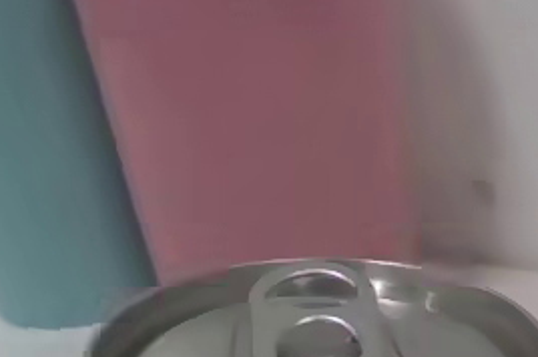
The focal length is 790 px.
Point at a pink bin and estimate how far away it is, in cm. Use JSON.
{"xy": [235, 83], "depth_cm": 33.8}
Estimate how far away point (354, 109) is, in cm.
35.7
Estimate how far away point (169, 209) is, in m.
0.384
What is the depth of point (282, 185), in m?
0.364
